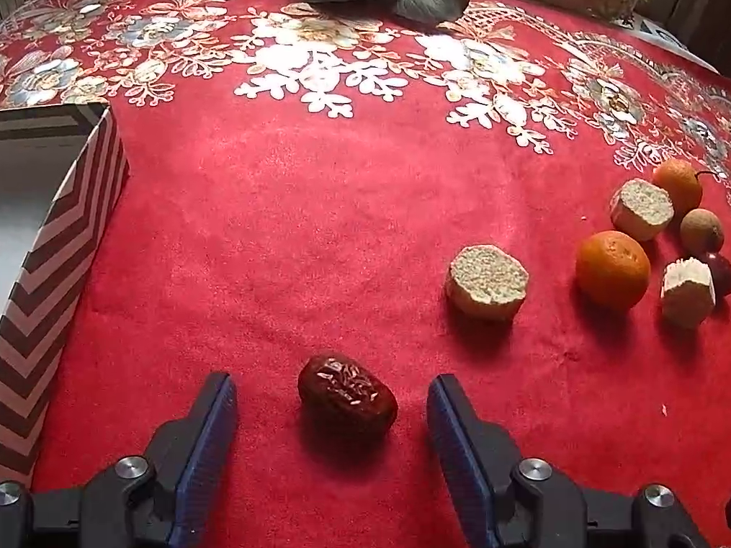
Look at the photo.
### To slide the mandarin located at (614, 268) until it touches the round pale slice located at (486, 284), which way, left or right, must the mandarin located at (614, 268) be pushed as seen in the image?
Left.

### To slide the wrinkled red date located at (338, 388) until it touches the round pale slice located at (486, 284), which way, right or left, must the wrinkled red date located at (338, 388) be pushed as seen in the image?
Right.

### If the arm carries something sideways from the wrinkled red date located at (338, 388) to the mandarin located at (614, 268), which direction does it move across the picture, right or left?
Right.

